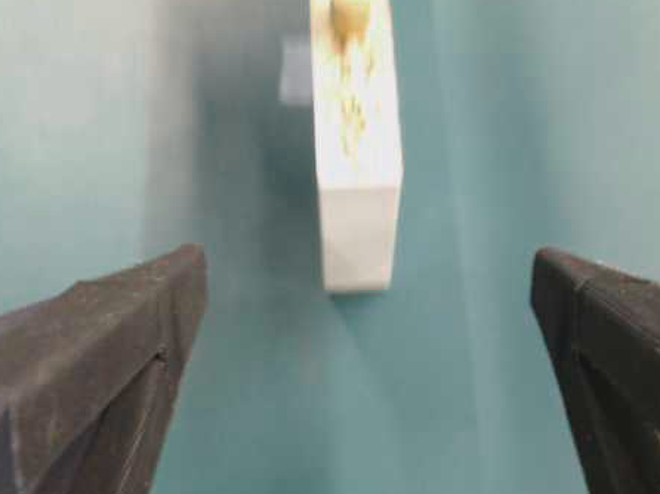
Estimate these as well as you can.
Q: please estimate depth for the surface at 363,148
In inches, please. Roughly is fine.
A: 7 inches.
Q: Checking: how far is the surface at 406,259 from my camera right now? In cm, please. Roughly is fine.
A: 23 centimetres.
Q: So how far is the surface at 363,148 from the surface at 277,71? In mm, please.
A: 77 millimetres.
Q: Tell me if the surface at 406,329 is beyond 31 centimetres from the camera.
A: No.
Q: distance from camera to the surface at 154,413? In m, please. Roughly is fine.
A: 0.13 metres.
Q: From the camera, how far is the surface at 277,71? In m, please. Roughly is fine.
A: 0.25 metres.
